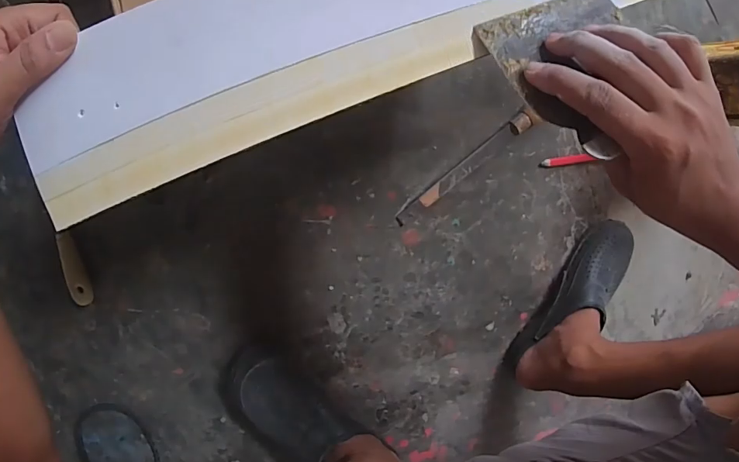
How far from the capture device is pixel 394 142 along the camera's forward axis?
0.575m

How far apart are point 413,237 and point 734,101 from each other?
46.7cm

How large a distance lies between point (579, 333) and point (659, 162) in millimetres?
410

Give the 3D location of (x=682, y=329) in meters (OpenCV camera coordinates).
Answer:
(0.626, 0.240, 0.826)

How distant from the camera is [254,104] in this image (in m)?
0.259

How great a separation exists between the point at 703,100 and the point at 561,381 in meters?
0.465

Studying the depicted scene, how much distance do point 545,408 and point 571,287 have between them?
0.805 ft

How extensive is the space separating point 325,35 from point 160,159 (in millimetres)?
119

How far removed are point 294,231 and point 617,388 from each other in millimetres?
425

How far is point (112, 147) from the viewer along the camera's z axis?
24.0cm

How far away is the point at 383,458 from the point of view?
0.559 metres

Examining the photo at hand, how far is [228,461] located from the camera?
0.599 meters

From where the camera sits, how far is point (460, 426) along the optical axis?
2.245 feet

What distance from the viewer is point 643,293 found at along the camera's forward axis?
0.766 metres

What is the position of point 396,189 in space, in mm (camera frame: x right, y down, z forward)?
(33, -52, 593)

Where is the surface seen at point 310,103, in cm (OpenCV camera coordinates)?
(-3.5, -7.1, 26.2)

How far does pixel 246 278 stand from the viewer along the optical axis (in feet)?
1.843

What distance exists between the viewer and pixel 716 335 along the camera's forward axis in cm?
43.2
